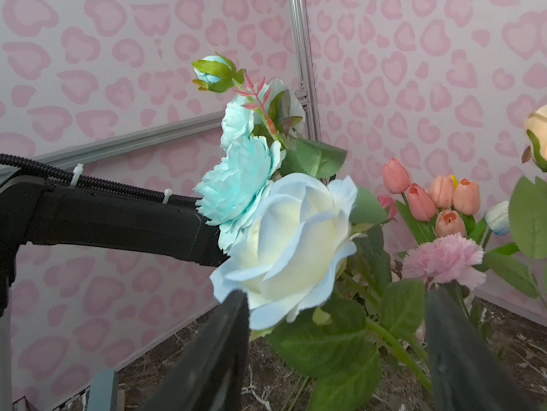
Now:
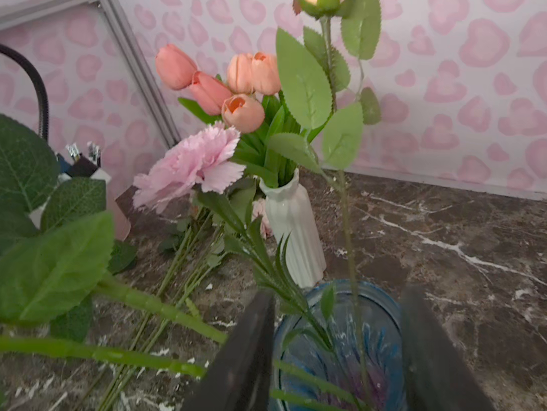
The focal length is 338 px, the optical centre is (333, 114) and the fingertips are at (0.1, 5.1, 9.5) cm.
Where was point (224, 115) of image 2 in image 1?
[438, 224]
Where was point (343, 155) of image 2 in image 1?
out of view
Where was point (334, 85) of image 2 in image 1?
out of view
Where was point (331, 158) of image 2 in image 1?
out of view
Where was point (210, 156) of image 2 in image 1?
[465, 259]
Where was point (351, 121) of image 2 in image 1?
out of view
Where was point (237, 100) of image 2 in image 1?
[450, 214]
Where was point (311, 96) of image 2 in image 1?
[538, 231]
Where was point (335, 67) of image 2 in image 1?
out of view
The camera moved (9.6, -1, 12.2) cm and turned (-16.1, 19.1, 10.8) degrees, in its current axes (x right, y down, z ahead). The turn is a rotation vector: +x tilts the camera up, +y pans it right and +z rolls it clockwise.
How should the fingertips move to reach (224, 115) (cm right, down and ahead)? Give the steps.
Same point in image 1: (438, 224)
Lens distortion: small
Without the rotation = (438, 224) rotated by (16.1, -19.1, -10.8) degrees = (329, 113)
Disparity in x = 329 − 224 = 105 px
Pixels from centre = 329 − 333 = -4 px
Depth = (focal length × move right − pixels from centre × move ahead) / disparity = (338 × 9.6 − (-4) × 12.2) / 105 = (3244.8 − (-48.8)) / 105 = 3293.6 / 105 = 31.4 cm
Right of the camera = (x − centre x) × depth / focal length = (224 − 333) × 31.4 / 338 = -10.1 cm
Down from the camera = (y − centre y) × depth / focal length = (115 − 114) × 31.4 / 338 = 0.1 cm
Offset = (right, down, depth) − fingertips = (-10.1, 0.1, 31.4) − (0.1, 5.1, 9.5) = (-10.2, -5.0, 21.9) cm
Between the fingers? no
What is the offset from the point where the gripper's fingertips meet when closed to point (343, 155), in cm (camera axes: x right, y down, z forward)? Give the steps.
Same point in image 1: out of view, so can't triangulate
Depth ≈ 23.1 cm
Right of the camera = (x − centre x) × depth / focal length = (343 − 333) × 23.1 / 338 = 0.7 cm
Down from the camera = (y − centre y) × depth / focal length = (155 − 114) × 23.1 / 338 = 2.8 cm
Offset = (right, down, depth) − fingertips = (0.7, 2.8, 23.1) − (0.1, 5.1, 9.5) = (0.6, -2.3, 13.6) cm
Between the fingers? no
